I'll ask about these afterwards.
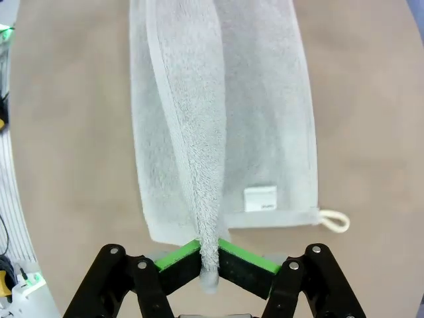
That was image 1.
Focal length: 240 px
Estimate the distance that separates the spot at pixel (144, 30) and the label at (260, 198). 22.2 cm
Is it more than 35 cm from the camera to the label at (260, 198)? no
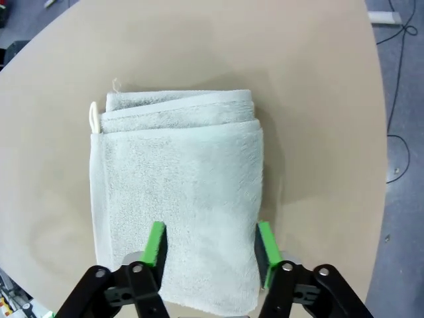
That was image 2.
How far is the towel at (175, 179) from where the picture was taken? 18.0 cm
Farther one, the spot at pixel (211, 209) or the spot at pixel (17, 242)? the spot at pixel (17, 242)
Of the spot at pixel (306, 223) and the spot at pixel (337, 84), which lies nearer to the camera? the spot at pixel (337, 84)
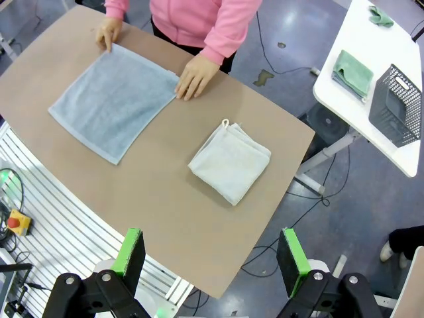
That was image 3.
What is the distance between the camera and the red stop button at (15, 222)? 60.1 cm
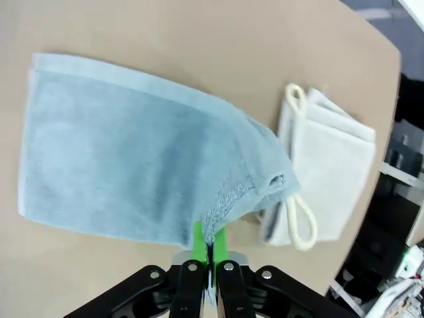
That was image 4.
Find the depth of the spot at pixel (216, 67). 23.4 cm
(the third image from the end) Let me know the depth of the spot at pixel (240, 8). 16.8 cm
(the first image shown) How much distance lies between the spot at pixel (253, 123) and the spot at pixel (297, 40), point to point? 9.9 cm
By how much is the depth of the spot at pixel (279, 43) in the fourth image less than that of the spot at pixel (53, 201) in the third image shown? 47.8 cm
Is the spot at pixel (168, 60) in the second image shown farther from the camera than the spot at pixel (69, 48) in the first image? no
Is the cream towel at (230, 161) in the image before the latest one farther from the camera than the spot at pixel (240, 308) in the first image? yes
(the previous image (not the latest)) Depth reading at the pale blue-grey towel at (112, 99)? 70.4 cm
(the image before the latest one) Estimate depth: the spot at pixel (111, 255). 70.0 cm
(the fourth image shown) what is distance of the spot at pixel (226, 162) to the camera 25.2 cm
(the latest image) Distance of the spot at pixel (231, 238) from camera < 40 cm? yes
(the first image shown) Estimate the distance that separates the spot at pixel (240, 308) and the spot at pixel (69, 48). 39.4 cm
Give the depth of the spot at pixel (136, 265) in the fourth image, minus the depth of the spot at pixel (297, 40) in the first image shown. 7.2 cm
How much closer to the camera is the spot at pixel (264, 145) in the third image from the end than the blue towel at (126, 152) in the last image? 4.4 cm
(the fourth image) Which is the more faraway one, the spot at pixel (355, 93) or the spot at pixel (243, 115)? the spot at pixel (355, 93)
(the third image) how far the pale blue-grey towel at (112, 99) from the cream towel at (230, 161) 42.1 cm
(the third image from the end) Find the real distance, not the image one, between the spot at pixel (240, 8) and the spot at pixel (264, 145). 11.5 cm
